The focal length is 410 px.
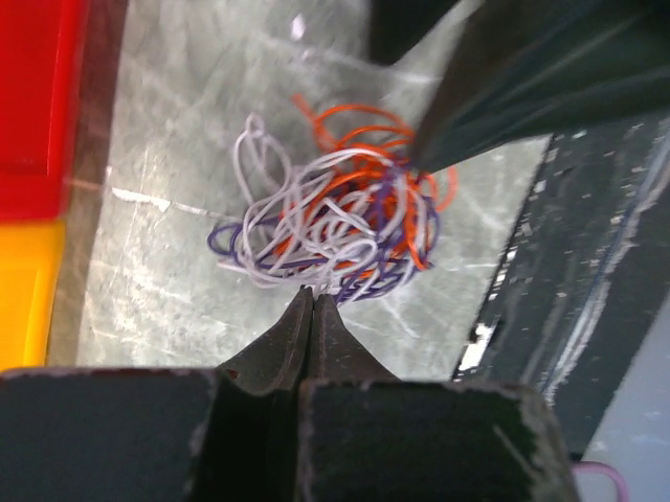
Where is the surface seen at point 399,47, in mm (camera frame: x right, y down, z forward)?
(24, -75, 148)

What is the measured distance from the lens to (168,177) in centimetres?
17.3

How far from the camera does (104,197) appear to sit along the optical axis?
170 mm

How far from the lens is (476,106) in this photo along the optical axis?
0.324 ft

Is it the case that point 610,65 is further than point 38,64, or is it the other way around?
point 38,64

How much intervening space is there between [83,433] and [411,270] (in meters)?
0.177

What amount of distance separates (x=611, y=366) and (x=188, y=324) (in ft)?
0.838

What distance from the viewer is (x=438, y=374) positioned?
0.235 metres

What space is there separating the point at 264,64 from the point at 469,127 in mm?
97

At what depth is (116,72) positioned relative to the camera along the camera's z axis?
0.158 metres

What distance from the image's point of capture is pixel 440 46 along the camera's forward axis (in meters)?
0.180

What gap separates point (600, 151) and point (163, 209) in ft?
0.716

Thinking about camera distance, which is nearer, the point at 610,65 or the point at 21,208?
the point at 610,65

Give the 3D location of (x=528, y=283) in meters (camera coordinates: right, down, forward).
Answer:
(0.109, 0.017, 0.228)

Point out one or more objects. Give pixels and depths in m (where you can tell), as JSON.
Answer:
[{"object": "counter", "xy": [157, 282], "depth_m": 0.186}, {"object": "cables", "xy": [335, 225]}]

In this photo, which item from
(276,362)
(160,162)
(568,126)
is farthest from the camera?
(160,162)

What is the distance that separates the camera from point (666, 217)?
9.05 inches

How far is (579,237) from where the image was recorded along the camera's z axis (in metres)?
0.225
